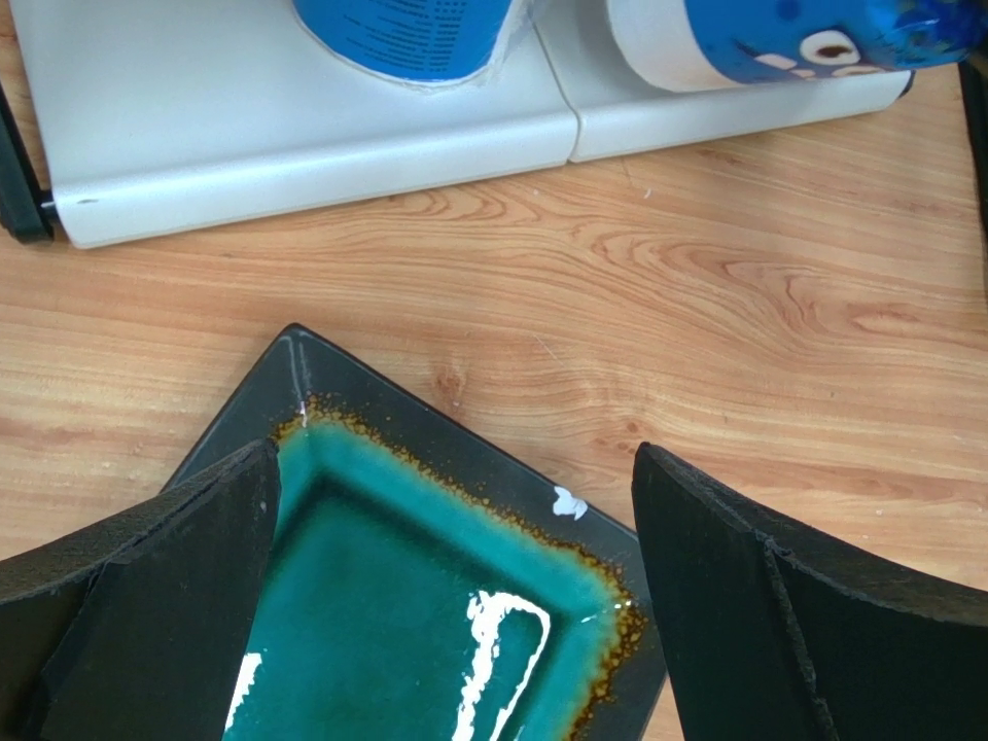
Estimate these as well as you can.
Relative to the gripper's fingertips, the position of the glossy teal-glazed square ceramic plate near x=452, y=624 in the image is lower.
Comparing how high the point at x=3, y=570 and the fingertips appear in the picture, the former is lower.
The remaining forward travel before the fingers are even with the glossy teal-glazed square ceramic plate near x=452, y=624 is 15 millimeters.
